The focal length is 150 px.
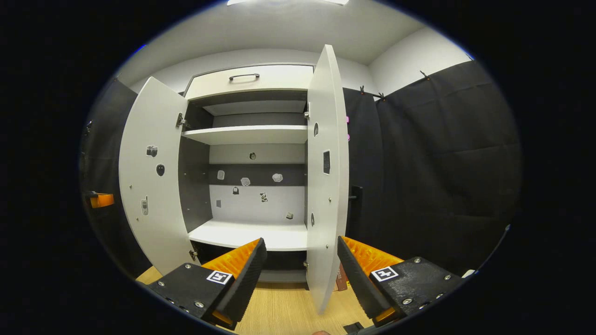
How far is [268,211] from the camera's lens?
0.385m

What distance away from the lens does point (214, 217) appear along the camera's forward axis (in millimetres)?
367

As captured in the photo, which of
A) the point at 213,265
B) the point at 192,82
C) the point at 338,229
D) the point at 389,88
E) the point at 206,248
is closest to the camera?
the point at 213,265

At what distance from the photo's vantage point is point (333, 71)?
109 mm

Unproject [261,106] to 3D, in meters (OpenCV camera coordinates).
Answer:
(-0.088, -0.174, 0.318)

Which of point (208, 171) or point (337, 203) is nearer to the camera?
point (337, 203)

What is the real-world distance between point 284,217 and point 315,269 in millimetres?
219

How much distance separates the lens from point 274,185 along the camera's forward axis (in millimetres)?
387

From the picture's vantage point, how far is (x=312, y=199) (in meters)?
0.212

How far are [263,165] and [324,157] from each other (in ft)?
0.861

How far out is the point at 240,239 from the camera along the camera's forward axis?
26.7cm

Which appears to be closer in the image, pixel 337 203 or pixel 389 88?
pixel 337 203

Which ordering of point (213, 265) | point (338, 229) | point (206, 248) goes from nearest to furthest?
point (213, 265), point (338, 229), point (206, 248)

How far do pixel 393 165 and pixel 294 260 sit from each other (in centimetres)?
48.3

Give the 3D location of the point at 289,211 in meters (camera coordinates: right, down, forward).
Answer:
(-0.025, 0.126, 0.392)

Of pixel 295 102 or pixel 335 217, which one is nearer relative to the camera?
pixel 335 217

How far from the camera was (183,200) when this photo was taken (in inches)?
9.33

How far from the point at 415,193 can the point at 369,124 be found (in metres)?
0.329

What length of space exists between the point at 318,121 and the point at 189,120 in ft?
0.888

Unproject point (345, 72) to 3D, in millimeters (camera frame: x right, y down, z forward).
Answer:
(326, -782, 788)

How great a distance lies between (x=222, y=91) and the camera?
21.8cm

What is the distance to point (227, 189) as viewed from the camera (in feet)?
1.218

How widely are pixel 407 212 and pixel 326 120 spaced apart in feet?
1.590
